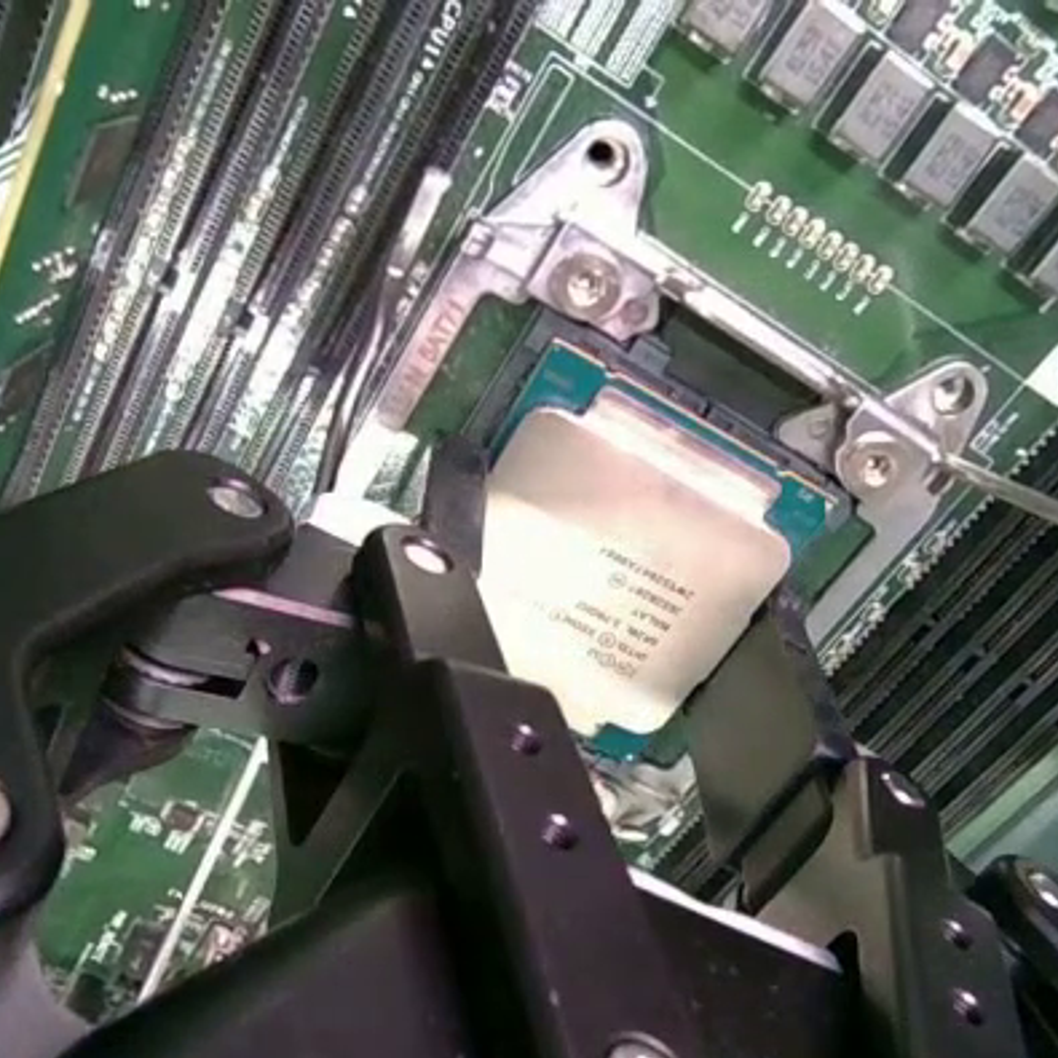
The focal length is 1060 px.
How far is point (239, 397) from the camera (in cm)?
14.2
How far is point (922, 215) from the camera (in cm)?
13.0
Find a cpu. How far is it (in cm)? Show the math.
Pixel: (620, 587)
Edges: (493, 463), (741, 637)
Span in the image = √((741 − 493)² + (637 − 463)²) = 303 px
Real span ≈ 4.3 cm
Distance from the camera = focal length × real span / span in the image = 1060 × 4.3 / 303 = 15.0 cm
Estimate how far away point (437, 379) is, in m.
0.141
